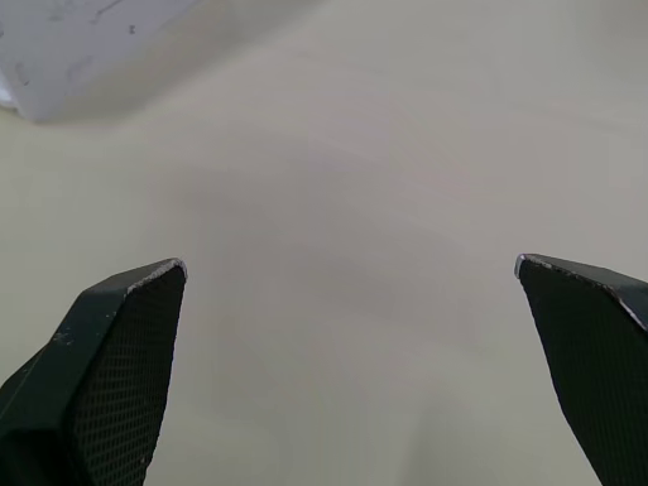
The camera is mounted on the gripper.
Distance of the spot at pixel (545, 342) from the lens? 9.5 cm
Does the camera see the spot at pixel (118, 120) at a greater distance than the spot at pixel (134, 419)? Yes
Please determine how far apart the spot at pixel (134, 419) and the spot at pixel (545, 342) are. 7.3 cm
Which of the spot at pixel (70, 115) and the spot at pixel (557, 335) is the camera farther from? The spot at pixel (70, 115)
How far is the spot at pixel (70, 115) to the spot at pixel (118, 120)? 2.8 cm
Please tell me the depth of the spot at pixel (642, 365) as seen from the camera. 6.6 cm
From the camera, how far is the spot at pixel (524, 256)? 10.2 cm
